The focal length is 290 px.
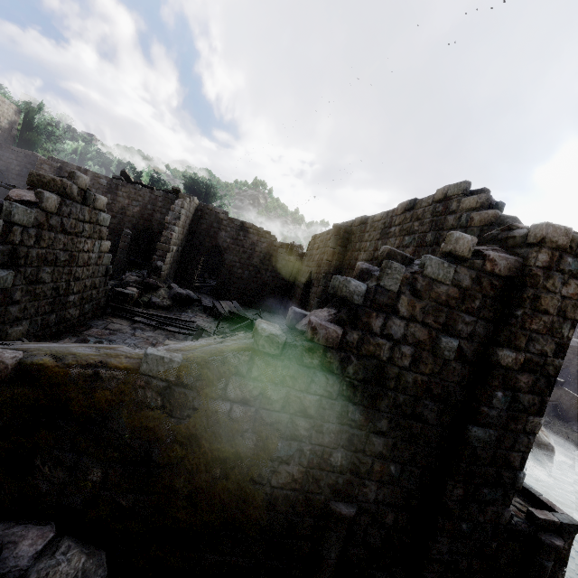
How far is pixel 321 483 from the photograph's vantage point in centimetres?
497

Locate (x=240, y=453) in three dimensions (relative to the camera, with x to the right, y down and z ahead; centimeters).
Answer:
(-77, 263, 462)

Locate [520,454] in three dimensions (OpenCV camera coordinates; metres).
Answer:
(4.18, 2.99, 5.21)

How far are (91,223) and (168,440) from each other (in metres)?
6.67

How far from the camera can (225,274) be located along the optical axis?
77.5 feet

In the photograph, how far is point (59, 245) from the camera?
6914mm

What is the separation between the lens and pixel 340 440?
4.96 metres

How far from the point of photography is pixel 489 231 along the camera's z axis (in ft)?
20.6

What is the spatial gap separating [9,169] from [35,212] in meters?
29.7

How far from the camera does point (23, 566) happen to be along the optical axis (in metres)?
3.67

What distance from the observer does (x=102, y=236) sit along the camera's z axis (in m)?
8.97

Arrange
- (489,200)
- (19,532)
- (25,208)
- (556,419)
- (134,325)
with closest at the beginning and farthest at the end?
(19,532) → (25,208) → (489,200) → (134,325) → (556,419)

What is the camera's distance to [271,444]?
4.69 meters

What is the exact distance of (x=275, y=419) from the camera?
4.71m

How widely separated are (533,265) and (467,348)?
5.72ft

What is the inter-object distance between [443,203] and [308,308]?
10.9 metres

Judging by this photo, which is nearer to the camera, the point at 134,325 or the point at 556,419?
the point at 134,325

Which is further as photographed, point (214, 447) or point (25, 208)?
point (25, 208)

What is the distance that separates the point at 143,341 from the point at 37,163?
19.7m

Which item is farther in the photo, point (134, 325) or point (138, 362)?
point (134, 325)

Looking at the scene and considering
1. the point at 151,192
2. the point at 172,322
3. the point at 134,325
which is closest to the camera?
the point at 134,325

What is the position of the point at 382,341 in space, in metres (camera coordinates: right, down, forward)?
(1.59, 0.90, 4.90)

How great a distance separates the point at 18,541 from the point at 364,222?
42.3 feet
